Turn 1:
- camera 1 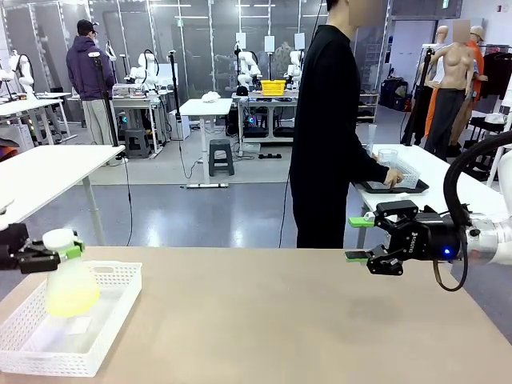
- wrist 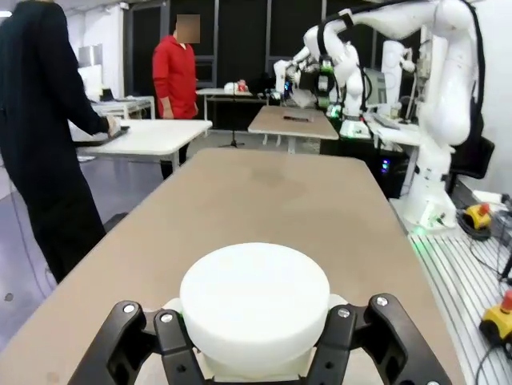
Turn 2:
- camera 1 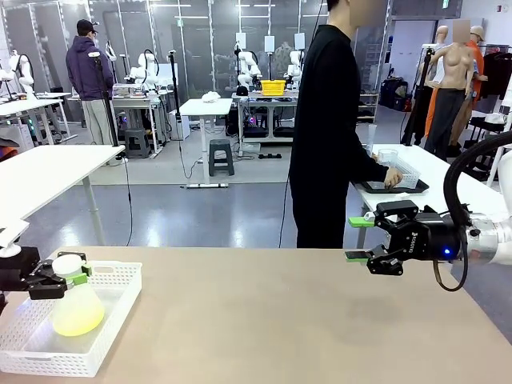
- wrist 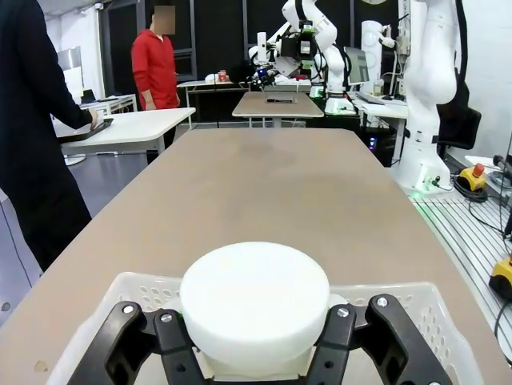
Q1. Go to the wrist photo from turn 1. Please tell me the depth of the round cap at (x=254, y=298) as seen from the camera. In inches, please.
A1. about 3.7 inches

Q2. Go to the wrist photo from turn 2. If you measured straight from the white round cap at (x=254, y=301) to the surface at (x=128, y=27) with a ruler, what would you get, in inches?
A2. about 210.4 inches

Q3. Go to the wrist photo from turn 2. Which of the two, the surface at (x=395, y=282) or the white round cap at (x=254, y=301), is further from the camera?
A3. the surface at (x=395, y=282)

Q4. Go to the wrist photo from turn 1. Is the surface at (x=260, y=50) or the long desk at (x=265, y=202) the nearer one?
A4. the long desk at (x=265, y=202)

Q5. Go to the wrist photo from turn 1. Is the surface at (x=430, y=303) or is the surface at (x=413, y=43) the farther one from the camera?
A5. the surface at (x=413, y=43)

